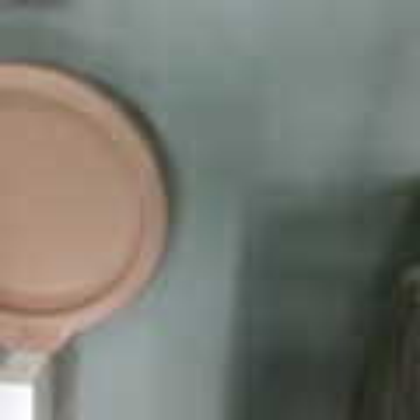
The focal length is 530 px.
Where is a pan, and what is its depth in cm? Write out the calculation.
Pixel: (64, 211)
Opposite edges: (83, 327), (84, 85)
Apparent size = √((84 − 83)² + (327 − 85)²) = 242 px
Physical size ≈ 12.0 cm
Distance from the camera = focal length × physical size / apparent size = 530 × 12.0 / 242 = 26.3 cm
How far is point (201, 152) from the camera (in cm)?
26.0
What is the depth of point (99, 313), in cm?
26.9
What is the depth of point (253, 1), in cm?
23.8
